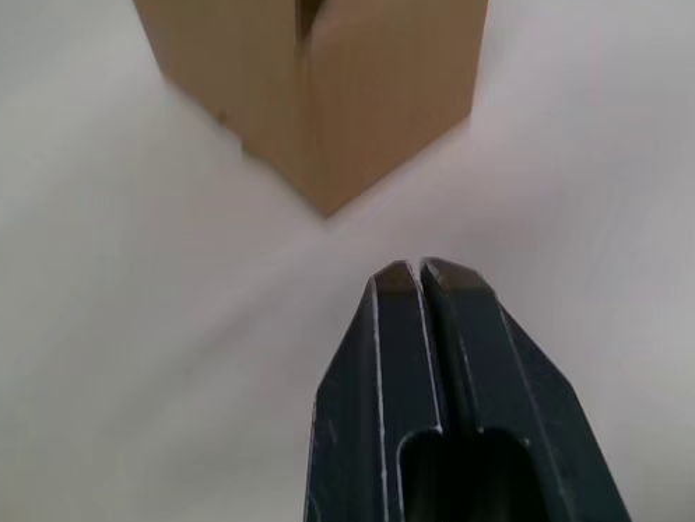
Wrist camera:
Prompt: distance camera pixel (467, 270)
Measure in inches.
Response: Around 3.3 in

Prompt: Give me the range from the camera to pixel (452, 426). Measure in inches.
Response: Around 2.4 in

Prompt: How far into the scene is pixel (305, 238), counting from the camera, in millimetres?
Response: Around 185 mm

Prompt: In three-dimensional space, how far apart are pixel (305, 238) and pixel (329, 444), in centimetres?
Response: Around 12.8 cm

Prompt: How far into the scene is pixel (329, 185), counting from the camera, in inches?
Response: Around 6.9 in

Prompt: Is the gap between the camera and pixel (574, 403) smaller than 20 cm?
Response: Yes

